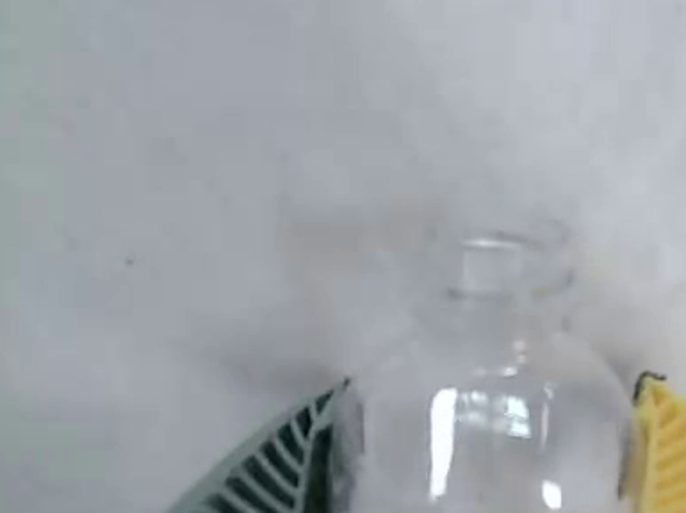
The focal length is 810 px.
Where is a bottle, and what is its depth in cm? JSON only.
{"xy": [485, 447], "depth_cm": 11.0}
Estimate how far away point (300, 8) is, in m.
0.11
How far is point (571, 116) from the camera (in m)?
0.11
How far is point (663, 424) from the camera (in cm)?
11.7
